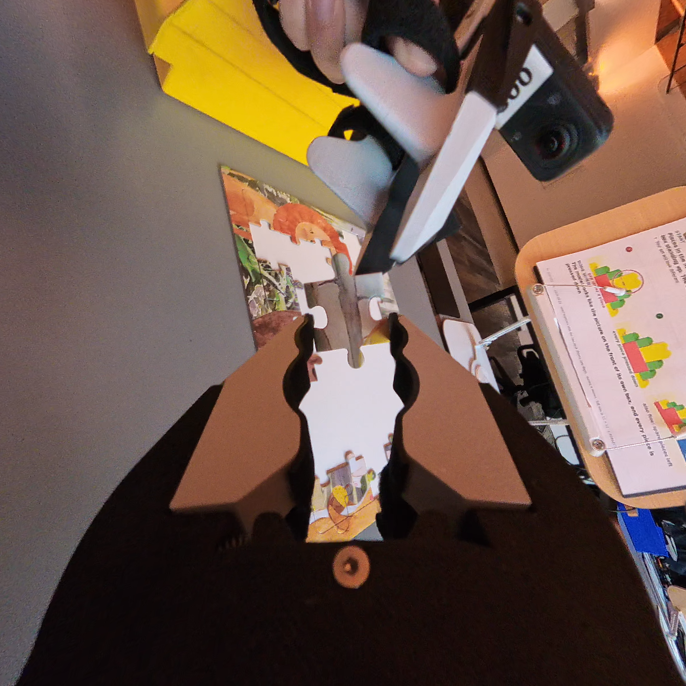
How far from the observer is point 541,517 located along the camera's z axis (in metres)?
0.059

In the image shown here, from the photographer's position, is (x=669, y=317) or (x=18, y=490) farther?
(x=669, y=317)

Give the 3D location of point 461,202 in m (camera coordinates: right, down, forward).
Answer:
(1.625, -1.900, 4.289)

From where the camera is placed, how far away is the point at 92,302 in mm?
166

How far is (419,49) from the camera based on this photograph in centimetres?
11.6

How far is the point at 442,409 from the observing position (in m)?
0.083

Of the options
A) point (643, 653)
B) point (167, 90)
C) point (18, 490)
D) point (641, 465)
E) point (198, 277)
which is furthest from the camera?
point (641, 465)

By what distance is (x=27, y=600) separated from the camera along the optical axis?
0.119 metres

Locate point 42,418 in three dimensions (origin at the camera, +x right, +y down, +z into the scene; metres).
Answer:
(-0.124, 0.032, 0.139)

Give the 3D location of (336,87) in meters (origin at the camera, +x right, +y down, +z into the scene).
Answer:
(-0.003, -0.147, 0.185)

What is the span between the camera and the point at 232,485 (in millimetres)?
67

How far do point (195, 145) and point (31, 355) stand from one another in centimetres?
19.0

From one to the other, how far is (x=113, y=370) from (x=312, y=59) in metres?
0.188

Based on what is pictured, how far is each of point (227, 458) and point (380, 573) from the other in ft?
0.134

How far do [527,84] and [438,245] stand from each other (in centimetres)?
44.4

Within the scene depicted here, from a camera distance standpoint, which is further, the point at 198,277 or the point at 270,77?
the point at 270,77

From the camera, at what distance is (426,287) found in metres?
0.504

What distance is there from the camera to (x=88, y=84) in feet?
0.670

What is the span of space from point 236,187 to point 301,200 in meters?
0.078

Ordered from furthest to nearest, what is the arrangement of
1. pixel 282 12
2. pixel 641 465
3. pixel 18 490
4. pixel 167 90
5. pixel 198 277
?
1. pixel 641 465
2. pixel 167 90
3. pixel 198 277
4. pixel 282 12
5. pixel 18 490

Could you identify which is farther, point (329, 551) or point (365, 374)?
point (365, 374)

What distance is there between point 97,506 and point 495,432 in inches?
6.44

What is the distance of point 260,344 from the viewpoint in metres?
0.230
